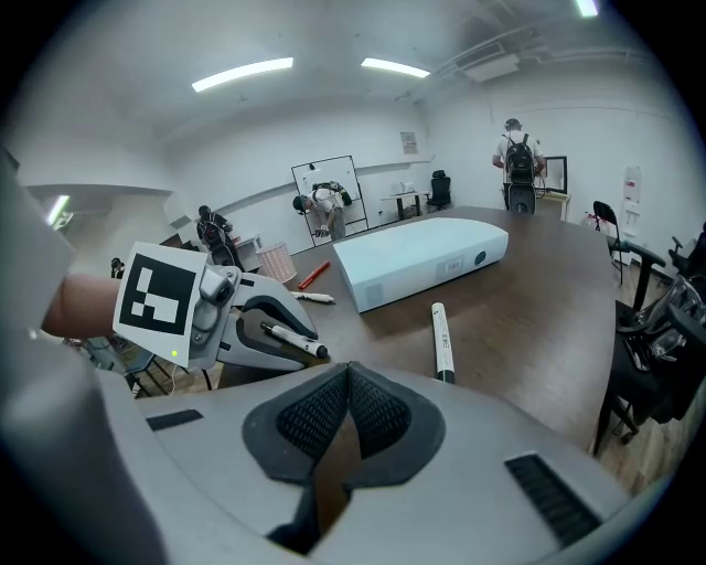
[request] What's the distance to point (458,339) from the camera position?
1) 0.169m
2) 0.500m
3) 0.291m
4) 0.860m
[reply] 1
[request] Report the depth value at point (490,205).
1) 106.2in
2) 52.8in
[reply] 1
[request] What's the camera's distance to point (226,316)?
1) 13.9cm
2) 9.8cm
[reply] 1
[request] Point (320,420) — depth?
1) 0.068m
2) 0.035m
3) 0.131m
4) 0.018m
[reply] 1
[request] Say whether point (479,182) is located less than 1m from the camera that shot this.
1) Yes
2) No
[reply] 2
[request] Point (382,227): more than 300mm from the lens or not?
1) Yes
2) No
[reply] 1
